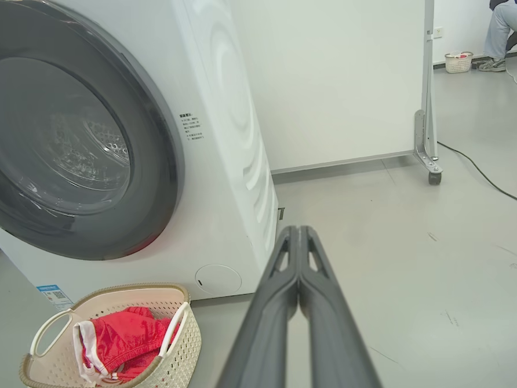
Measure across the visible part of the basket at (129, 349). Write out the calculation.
Actual size ≈ 30.4 cm
Endpoints: (29, 349), (199, 349)
Size in pixels = 199 − 29 = 170 px
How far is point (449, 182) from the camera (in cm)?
95.2
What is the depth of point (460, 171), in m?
0.996
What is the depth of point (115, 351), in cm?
51.4
